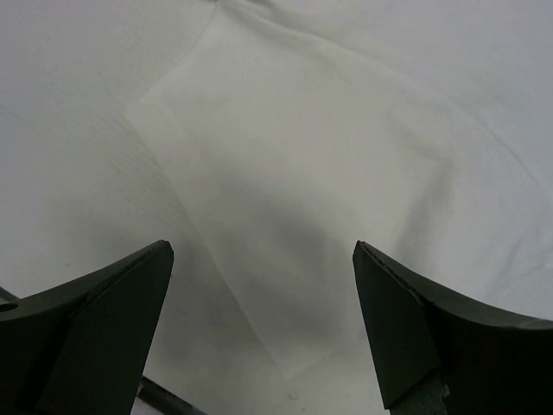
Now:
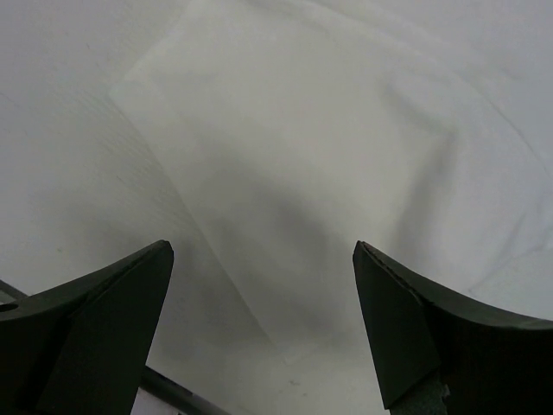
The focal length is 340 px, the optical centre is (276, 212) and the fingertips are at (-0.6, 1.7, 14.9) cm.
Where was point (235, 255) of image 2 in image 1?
[236, 266]
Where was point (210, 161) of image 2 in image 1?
[216, 176]
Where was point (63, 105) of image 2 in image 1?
[75, 127]
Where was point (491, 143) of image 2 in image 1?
[489, 167]
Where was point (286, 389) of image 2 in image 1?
[284, 404]
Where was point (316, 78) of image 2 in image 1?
[321, 105]
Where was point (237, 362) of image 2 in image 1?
[236, 375]
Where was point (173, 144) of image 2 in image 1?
[181, 161]
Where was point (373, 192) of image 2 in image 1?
[374, 211]
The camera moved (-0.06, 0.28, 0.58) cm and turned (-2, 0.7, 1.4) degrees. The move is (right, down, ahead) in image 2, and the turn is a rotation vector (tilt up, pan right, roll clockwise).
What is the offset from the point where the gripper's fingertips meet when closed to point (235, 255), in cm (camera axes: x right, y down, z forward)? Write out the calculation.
Same point in image 1: (236, 266)
Lens distortion: small
Without the rotation = (236, 266) rotated by (2, -0.7, -1.4) degrees = (233, 255)
Shift in x = 233 - 235 = -2 px, too small to triangulate
Estimated depth ~ 19.0 cm
Right of the camera = (x - centre x) * depth / focal length = (235 - 276) * 19.0 / 340 = -2.3 cm
Down from the camera = (y - centre y) * depth / focal length = (255 - 212) * 19.0 / 340 = 2.4 cm
Offset = (right, down, depth) - fingertips = (-2.3, 2.4, 19.0) - (-0.6, 1.7, 14.9) = (-1.7, 0.7, 4.1) cm
Would the fingertips close on that exact spot? no
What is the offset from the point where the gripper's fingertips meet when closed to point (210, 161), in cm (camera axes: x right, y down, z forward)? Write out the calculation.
Same point in image 1: (216, 176)
Lens distortion: small
Without the rotation = (216, 176) rotated by (2, -0.7, -1.4) degrees = (210, 165)
Shift in y = 165 - 161 = 4 px, too small to triangulate
Estimated depth ~ 17.6 cm
Right of the camera = (x - centre x) * depth / focal length = (210 - 276) * 17.6 / 340 = -3.4 cm
Down from the camera = (y - centre y) * depth / focal length = (161 - 212) * 17.6 / 340 = -2.6 cm
Offset = (right, down, depth) - fingertips = (-3.4, -2.6, 17.6) - (-0.6, 1.7, 14.9) = (-2.8, -4.3, 2.7) cm
Would the fingertips close on that exact spot? no
